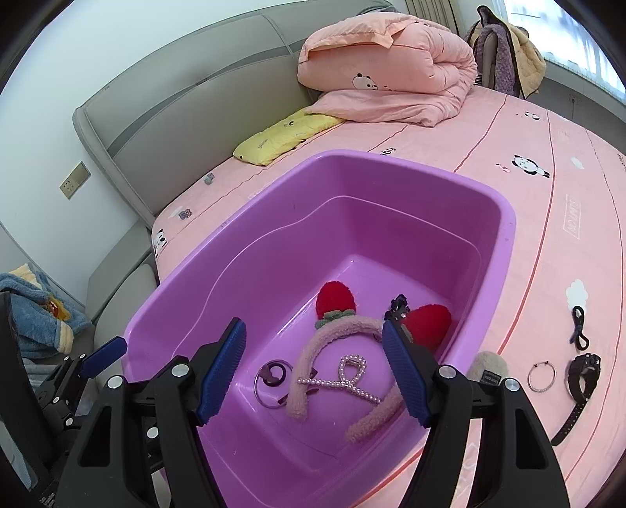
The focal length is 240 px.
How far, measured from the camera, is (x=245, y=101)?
77.5 cm

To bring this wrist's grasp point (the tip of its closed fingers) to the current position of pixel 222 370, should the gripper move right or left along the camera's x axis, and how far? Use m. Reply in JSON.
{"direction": "left", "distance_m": 0.037}

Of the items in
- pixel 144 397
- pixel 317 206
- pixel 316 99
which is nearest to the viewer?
pixel 144 397

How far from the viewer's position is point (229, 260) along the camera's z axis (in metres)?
0.263

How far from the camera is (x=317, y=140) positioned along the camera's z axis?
2.507 ft

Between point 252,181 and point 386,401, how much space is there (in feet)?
2.208

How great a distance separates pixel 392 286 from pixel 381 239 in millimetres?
75

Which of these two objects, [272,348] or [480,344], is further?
[272,348]

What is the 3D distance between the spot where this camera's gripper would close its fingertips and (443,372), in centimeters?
7.3

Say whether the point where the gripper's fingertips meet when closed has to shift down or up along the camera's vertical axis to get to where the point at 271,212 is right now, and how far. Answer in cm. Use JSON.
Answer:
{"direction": "up", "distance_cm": 10.0}

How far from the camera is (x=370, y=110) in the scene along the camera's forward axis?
71.3 cm

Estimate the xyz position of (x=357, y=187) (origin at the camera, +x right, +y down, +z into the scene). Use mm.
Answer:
(55, -103, 297)

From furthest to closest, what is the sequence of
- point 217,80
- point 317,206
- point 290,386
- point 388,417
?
point 217,80, point 317,206, point 290,386, point 388,417

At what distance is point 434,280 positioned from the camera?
303mm

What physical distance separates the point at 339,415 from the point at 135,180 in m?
0.979

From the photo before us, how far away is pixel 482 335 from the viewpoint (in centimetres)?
10.8

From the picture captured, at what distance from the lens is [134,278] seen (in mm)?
652

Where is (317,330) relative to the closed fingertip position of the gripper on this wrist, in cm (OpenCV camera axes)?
(0.3, 4.7, 17.8)

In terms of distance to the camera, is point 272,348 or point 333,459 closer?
point 333,459

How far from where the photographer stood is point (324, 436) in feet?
0.807

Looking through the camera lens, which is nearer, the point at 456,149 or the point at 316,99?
the point at 456,149

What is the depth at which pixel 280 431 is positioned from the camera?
0.264 m

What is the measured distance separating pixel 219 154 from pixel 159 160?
25.2 centimetres

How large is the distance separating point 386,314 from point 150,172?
932 mm

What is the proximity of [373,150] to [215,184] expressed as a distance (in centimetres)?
54.6

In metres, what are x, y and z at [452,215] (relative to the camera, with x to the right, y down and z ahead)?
(0.144, -0.053, 0.217)

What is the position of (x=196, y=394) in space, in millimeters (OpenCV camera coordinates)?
(-40, 44, 67)
